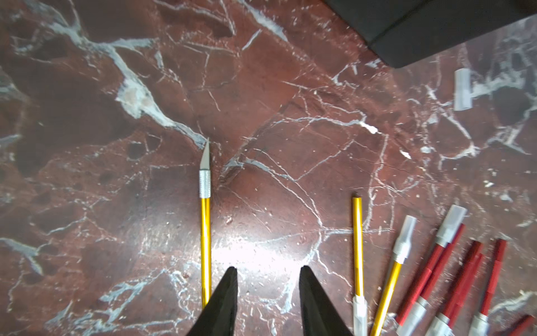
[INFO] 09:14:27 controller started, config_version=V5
(1) Could you tell me how far to the left or right the uncapped yellow knife at (205, 233) is from the fingers?
Solution: 0.048 m left
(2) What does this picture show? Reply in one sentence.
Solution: Several yellow and red craft knives lie on a reddish-brown marbled surface, with a black object at the top right and two dark gripper fingers at the bottom.
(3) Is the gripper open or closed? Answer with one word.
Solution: Open
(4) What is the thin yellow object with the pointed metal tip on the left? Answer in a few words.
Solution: A craft knife
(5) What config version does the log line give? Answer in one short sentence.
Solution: The config version is V5.
(6) How far forward is the uncapped yellow knife at (205, 233), measured from the fingertips along where the gripper points?
Solution: 0.046 m
